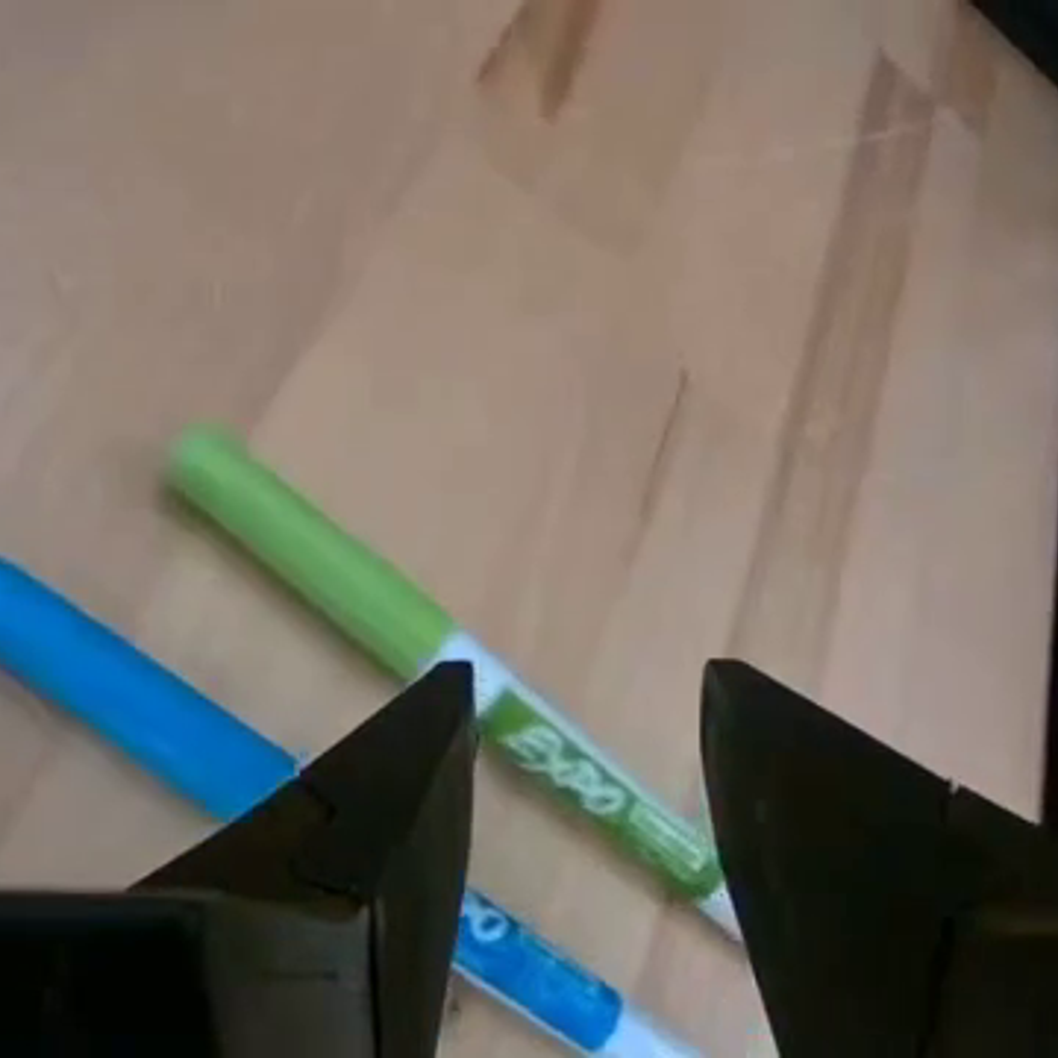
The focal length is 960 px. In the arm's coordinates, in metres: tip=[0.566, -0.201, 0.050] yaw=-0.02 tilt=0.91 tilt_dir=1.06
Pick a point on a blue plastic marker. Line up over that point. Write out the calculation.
Blue plastic marker: pixel (24, 627)
Spot straight below the gripper: (397, 763)
Offset right in the image ~ -0.054 m
Offset up in the image ~ 0.010 m
Image right, in the arm's axes = (cos(yaw), sin(yaw)) = (cos(-0.02), sin(-0.02)) = (1.000, -0.020)
Image up, in the arm's axes = (-sin(yaw), cos(yaw)) = (0.020, 1.000)
Move = offset right * image right + offset up * image up = -0.054 * (1.000, -0.020) + 0.010 * (0.020, 1.000) = (-0.054, 0.011) m
Target = tip + move = (0.566, -0.201) + (-0.054, 0.011) = (0.512, -0.190) m
Length of the move = sqrt((-0.054)**2 + 0.011**2) = 0.055 m
Lined up to begin with (within 0.02 m)? 0.055 >= 0.02, so no
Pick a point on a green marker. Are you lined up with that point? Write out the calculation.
Green marker: pixel (330, 568)
Spot straight below the gripper: (397, 763)
Offset right in the image ~ -0.016 m
Offset up in the image ~ 0.025 m
Image right, in the arm's axes = (cos(yaw), sin(yaw)) = (cos(-0.02), sin(-0.02)) = (1.000, -0.020)
Image up, in the arm's axes = (-sin(yaw), cos(yaw)) = (0.020, 1.000)
Move = offset right * image right + offset up * image up = -0.016 * (1.000, -0.020) + 0.025 * (0.020, 1.000) = (-0.015, 0.025) m
Target = tip + move = (0.566, -0.201) + (-0.015, 0.025) = (0.551, -0.176) m
Length of the move = sqrt((-0.015)**2 + 0.025**2) = 0.029 m
Lined up (within 0.02 m)? 0.029 >= 0.02, so no
